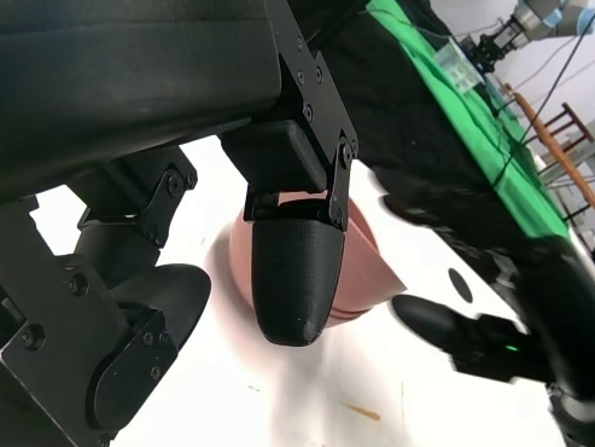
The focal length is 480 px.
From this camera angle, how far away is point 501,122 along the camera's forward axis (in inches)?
52.44

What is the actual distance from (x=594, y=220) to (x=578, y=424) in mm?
1489

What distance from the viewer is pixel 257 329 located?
0.339 meters

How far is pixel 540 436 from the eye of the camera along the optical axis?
0.602 meters

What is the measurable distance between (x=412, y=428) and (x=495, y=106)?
3.764 feet

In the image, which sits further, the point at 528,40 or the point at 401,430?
the point at 528,40

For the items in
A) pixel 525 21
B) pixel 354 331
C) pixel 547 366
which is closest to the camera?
pixel 547 366

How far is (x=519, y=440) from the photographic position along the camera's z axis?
553 millimetres

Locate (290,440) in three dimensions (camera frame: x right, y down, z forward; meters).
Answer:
(-0.005, 0.139, 0.304)

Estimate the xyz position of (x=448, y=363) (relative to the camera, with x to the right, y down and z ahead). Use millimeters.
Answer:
(168, 155, 532)

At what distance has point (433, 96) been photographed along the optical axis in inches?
37.54

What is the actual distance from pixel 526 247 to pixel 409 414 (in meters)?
0.244

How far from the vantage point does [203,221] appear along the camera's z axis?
0.361 m

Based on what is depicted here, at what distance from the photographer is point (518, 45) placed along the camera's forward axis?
4.561ft

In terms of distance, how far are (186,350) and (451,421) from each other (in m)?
0.308

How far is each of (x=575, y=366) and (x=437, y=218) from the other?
98 mm

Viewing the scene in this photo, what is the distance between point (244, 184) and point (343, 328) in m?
0.155

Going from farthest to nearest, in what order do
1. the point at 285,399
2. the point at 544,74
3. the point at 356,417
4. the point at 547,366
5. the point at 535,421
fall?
the point at 544,74
the point at 535,421
the point at 356,417
the point at 285,399
the point at 547,366

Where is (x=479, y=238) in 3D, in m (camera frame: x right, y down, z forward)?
(0.095, 0.008, 0.251)

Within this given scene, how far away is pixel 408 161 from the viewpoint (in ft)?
3.409

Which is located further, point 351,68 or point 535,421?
point 351,68

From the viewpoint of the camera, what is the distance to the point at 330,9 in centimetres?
88.3
